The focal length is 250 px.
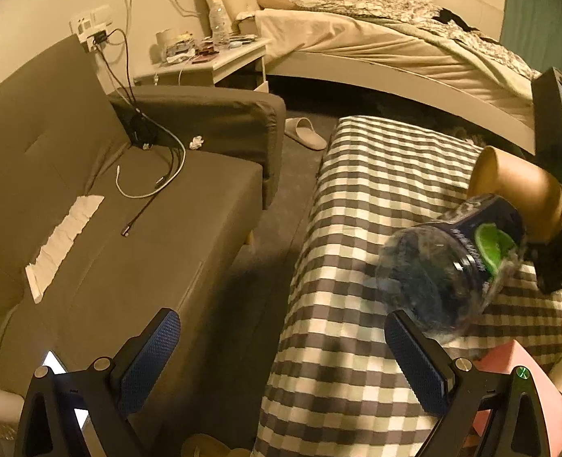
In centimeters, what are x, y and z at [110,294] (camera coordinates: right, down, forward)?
(-31.6, 11.8, 37.2)

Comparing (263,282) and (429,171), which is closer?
(429,171)

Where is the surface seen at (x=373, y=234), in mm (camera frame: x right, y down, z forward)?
(71, 4, 183)

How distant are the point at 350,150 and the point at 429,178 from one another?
0.090 meters

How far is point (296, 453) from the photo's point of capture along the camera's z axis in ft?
0.317

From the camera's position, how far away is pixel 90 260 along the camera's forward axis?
412mm

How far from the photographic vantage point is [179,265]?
412 millimetres

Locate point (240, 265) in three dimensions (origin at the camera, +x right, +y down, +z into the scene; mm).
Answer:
(-122, 110, 743)

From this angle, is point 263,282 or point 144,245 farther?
point 263,282

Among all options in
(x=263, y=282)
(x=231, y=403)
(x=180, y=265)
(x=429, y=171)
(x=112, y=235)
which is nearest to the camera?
(x=429, y=171)

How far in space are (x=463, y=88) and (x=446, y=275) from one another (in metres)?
1.225

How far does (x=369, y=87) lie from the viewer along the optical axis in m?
0.988

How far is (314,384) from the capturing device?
0.122 m

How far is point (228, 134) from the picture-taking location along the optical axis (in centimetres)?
56.2

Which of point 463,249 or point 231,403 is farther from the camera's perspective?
point 231,403

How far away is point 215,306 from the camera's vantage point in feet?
1.581

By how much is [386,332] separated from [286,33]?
1.272m

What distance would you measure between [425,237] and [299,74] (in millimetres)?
1209

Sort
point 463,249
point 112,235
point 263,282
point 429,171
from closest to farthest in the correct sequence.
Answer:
point 463,249 → point 429,171 → point 112,235 → point 263,282

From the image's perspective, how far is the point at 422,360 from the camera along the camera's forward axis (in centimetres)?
6.9

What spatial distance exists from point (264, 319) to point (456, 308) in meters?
0.603

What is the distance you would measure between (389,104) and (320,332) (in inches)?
58.41

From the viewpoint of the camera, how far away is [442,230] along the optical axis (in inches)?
4.30
